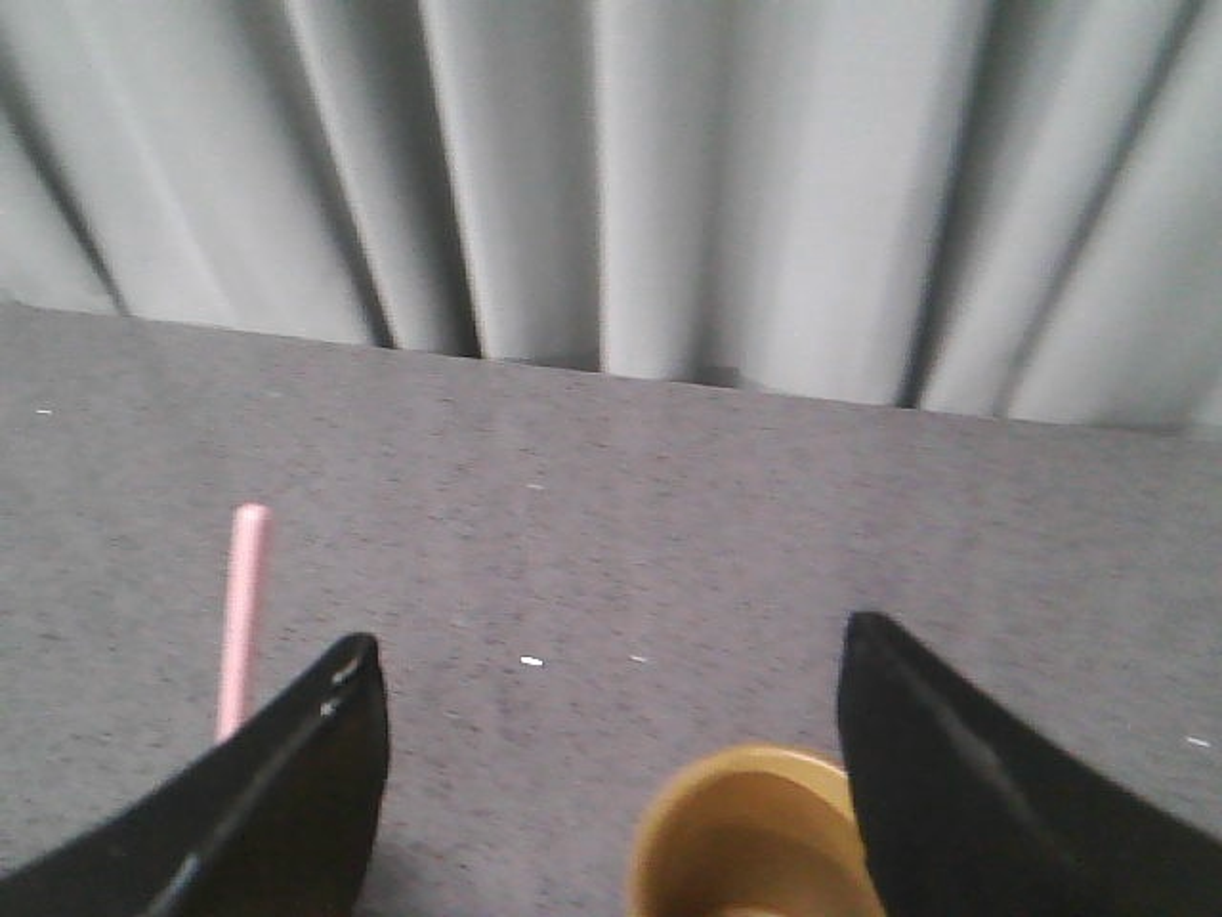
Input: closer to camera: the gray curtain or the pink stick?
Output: pink stick
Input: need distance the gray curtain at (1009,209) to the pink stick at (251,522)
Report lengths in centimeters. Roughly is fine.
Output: 38
